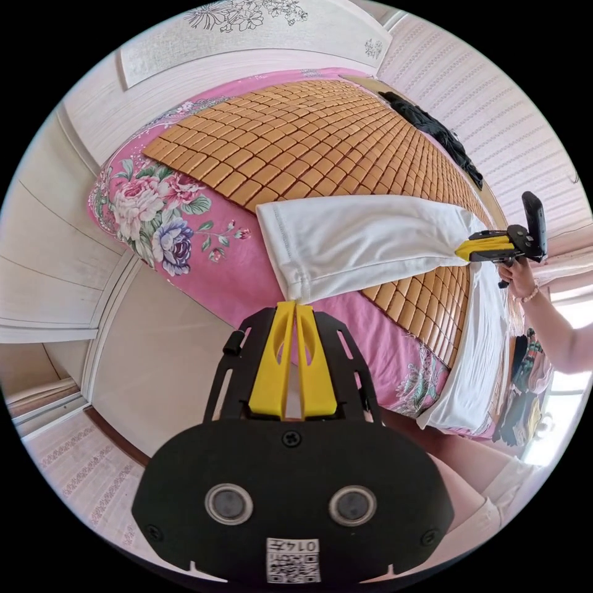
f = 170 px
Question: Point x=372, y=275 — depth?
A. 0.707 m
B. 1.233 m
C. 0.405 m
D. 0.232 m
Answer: D

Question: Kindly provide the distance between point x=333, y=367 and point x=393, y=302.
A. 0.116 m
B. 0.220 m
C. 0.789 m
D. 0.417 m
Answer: B

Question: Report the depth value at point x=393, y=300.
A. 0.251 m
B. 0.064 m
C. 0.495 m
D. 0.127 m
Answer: A

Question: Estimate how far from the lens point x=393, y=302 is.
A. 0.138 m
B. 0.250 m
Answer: B

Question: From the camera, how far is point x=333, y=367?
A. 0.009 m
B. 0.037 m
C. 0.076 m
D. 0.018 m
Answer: C

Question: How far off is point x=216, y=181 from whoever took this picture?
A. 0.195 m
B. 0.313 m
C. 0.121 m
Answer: A

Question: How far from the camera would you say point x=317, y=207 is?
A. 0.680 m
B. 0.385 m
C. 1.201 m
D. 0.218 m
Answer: D

